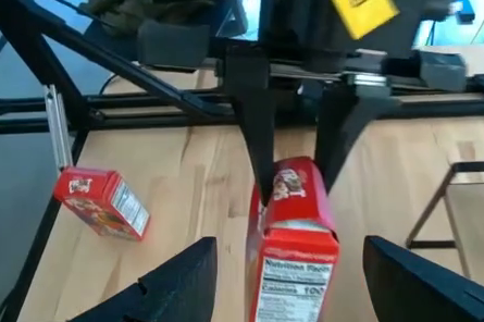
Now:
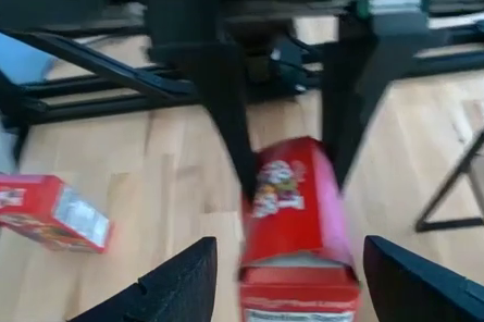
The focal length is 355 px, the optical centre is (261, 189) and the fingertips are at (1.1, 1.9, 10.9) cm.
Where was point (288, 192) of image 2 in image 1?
[296, 187]
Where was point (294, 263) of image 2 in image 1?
[298, 226]
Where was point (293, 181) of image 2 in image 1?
[298, 181]
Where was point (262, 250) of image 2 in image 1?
[277, 218]
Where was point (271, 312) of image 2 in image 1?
[280, 260]
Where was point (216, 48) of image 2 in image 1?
[262, 90]
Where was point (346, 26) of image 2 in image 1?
[339, 88]
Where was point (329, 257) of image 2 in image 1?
[321, 224]
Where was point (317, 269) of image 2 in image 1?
[313, 231]
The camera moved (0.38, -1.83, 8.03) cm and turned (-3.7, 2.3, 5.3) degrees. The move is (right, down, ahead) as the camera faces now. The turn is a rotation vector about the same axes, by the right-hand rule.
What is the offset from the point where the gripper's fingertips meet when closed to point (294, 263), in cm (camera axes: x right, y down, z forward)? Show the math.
Same point in image 1: (298, 226)
Lens distortion: small
With the camera's turn undone = (298, 226) rotated by (3.7, -2.3, -5.3) degrees = (286, 200)
Parallax in y = 200 − 263 = -63 px
Pixels from centre = 200 − 189 = 11 px
Depth = (focal length × move down − pixels from centre × move ahead) / parallax = (355 × (-1.83) − 11 × 8.03) / (-63) = (-649.65 − 88.33) / (-63) = -737.98 / (-63) = 11.7 cm
Right of the camera = (x − centre x) × depth / focal length = (294 − 261) × 11.7 / 355 = 1.1 cm
Down from the camera = (y − centre y) × depth / focal length = (263 − 189) × 11.7 / 355 = 2.4 cm
Offset = (right, down, depth) − fingertips = (1.1, 2.4, 11.7) − (1.1, 1.9, 10.9) = (0.0, 0.5, 0.8) cm
Between the fingers? maybe
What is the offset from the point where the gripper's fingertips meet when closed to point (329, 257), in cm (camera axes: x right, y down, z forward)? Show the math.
Same point in image 1: (321, 224)
Lens distortion: small
With the camera's turn undone = (321, 224) rotated by (3.7, -2.3, -5.3) degrees = (308, 196)
Parallax in y = 196 − 257 = -61 px
Pixels from centre = 196 − 189 = 7 px
Depth = (focal length × move down − pixels from centre × move ahead) / parallax = (355 × (-1.83) − 7 × 8.03) / (-61) = (-649.65 − 56.21) / (-61) = -705.86 / (-61) = 11.6 cm
Right of the camera = (x − centre x) × depth / focal length = (329 − 261) × 11.6 / 355 = 2.2 cm
Down from the camera = (y − centre y) × depth / focal length = (257 − 189) × 11.6 / 355 = 2.2 cm
Offset = (right, down, depth) − fingertips = (2.2, 2.2, 11.6) − (1.1, 1.9, 10.9) = (1.1, 0.3, 0.7) cm
Between the fingers? maybe
